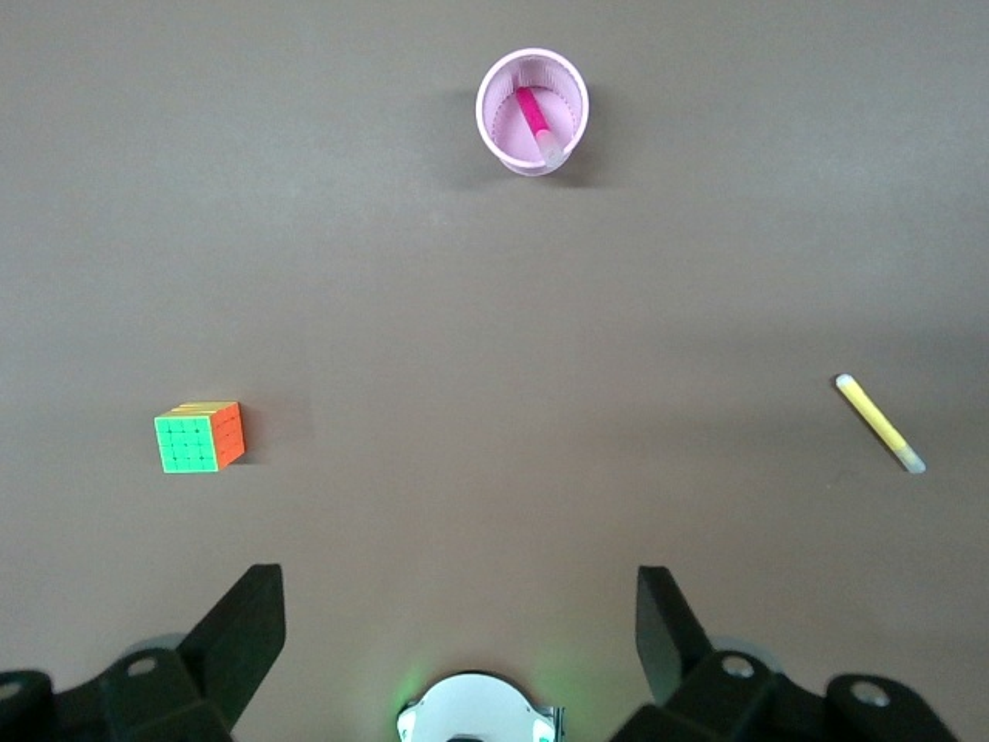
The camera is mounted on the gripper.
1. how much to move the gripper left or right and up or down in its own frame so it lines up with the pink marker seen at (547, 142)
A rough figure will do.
Go 5 centimeters right and 22 centimeters up.
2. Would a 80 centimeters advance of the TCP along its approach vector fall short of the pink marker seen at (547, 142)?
no
